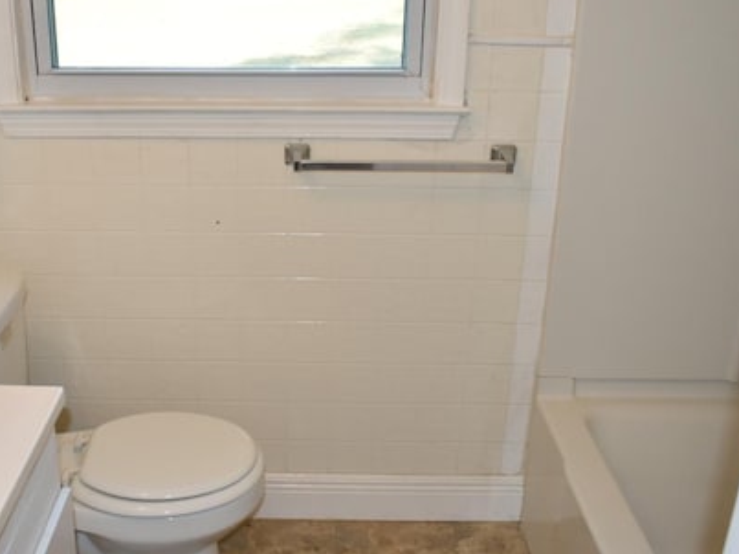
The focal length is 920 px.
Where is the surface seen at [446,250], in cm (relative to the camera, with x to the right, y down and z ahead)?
(18, -6, 223)

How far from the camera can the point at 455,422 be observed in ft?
7.93

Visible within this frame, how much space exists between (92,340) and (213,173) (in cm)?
53

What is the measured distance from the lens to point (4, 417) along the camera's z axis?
4.26 ft

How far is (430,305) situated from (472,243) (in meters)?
0.19

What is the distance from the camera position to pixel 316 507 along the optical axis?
2467 millimetres

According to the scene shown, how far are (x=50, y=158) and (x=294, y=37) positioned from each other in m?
0.63

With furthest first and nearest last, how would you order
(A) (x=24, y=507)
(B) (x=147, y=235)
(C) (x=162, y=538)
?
(B) (x=147, y=235), (C) (x=162, y=538), (A) (x=24, y=507)

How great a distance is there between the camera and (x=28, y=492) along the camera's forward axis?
1283 mm

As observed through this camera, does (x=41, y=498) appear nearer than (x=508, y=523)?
Yes

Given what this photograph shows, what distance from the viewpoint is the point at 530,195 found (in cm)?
219

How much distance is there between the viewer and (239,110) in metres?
2.04

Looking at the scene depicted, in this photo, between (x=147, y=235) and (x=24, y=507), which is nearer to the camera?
(x=24, y=507)

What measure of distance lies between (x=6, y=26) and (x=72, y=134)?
270mm

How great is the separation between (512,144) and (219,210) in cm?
69

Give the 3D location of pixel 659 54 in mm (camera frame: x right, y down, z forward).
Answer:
(617, -478, 2045)

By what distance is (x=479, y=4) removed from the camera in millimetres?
2027

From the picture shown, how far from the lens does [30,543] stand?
4.25 feet

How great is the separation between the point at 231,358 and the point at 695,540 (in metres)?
1.20

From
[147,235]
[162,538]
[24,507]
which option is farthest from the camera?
[147,235]

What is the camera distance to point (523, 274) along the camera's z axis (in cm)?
227

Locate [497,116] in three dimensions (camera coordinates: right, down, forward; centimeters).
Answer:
(29, -36, 212)

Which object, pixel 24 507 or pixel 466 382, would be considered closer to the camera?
pixel 24 507
